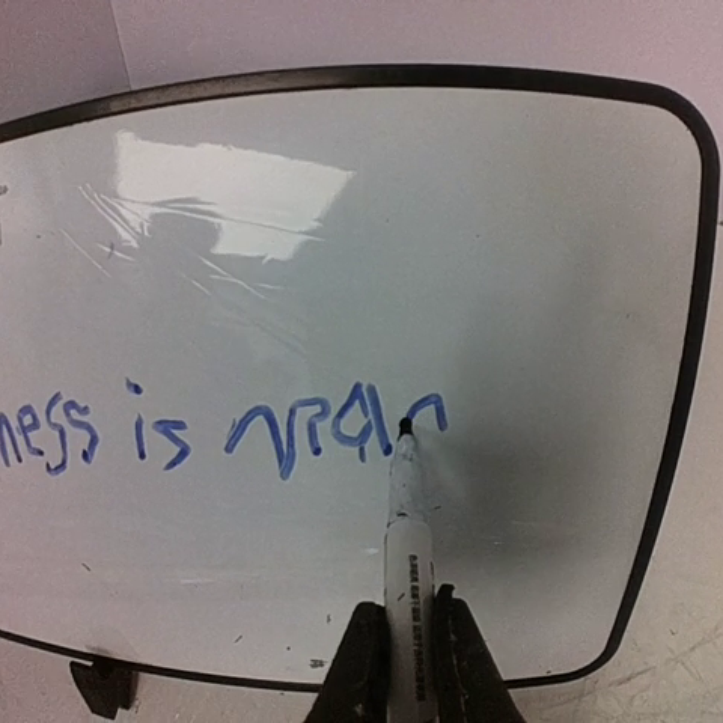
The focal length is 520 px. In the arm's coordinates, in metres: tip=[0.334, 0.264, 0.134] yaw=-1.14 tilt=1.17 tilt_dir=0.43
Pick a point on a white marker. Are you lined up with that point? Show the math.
White marker: pixel (410, 586)
Going straight down, the gripper lands at: (419, 624)
Offset right in the picture ≈ -0.001 m
Offset up in the picture ≈ 0.005 m
Picture right, in the arm's axes = (cos(yaw), sin(yaw)) = (cos(-1.14), sin(-1.14)) = (0.418, -0.909)
Picture up, in the arm's axes = (-sin(yaw), cos(yaw)) = (0.909, 0.418)
Move = offset right × picture right + offset up × picture up = -0.001 × (0.418, -0.909) + 0.005 × (0.909, 0.418) = (0.004, 0.003) m
New position = tip + move = (0.334, 0.264) + (0.004, 0.003) = (0.338, 0.267) m
Length of the move = √(0.004² + 0.003²) = 0.005 m
Lined up (within 0.02 m)? 0.005 < 0.02, so yes
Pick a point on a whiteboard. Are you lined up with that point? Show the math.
Whiteboard: pixel (205, 294)
Going straight down, the gripper lands at: (419, 624)
Offset right in the picture ≈ -0.051 m
Offset up in the picture ≈ 0.067 m
Picture right, in the arm's axes = (cos(yaw), sin(yaw)) = (cos(-1.14), sin(-1.14)) = (0.418, -0.909)
Picture up, in the arm's axes = (-sin(yaw), cos(yaw)) = (0.909, 0.418)
Move = offset right × picture right + offset up × picture up = -0.051 × (0.418, -0.909) + 0.067 × (0.909, 0.418) = (0.040, 0.074) m
New position = tip + move = (0.334, 0.264) + (0.040, 0.074) = (0.374, 0.338) m
Length of the move = √(0.040² + 0.074²) = 0.084 m
Lined up (within 0.02 m)? 0.084 ≥ 0.02, so no
